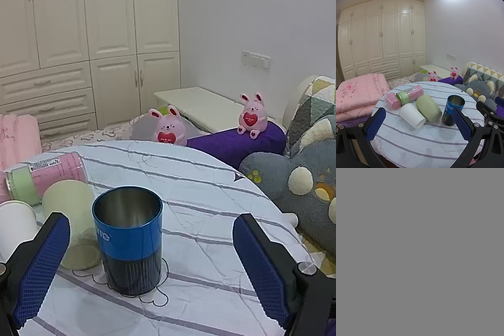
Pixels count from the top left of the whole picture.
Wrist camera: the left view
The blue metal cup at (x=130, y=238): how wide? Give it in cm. about 6.0 centimeters
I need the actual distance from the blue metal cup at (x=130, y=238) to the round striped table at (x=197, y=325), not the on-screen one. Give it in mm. about 119 millimeters
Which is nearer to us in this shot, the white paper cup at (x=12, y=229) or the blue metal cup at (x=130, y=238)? the blue metal cup
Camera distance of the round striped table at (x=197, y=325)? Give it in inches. about 8.5 inches
